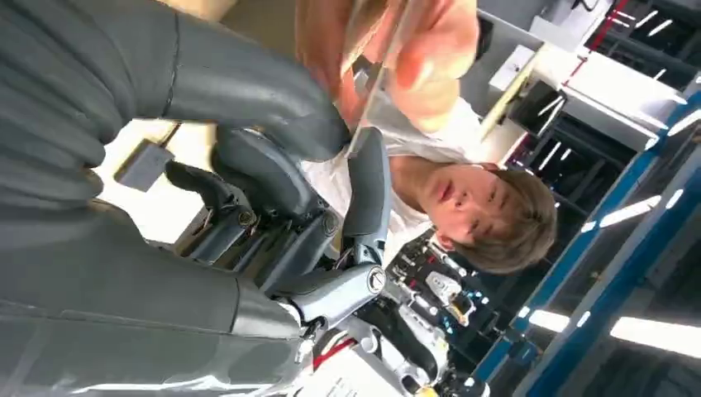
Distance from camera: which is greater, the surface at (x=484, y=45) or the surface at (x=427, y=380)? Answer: The surface at (x=484, y=45)
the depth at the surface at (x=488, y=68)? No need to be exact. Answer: 2.7 metres
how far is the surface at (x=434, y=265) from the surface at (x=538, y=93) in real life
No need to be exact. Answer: 2.2 metres
